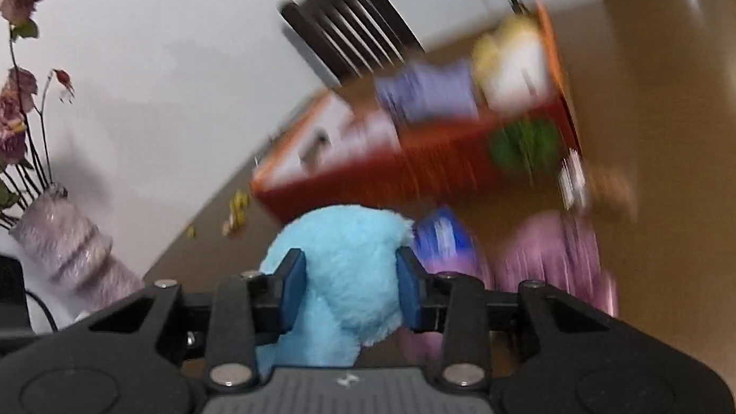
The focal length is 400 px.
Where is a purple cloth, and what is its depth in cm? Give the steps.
Pixel: (423, 91)
Edge pixels: (376, 95), (472, 87)
Size in the image = √((472 - 376)² + (95 - 87)²) = 96 px
Actual size ≈ 11.2 cm
Depth = focal length × actual size / size in the image = 400 × 11.2 / 96 = 46.7 cm
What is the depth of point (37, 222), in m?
0.44
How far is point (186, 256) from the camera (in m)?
0.60
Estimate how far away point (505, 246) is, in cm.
25.0
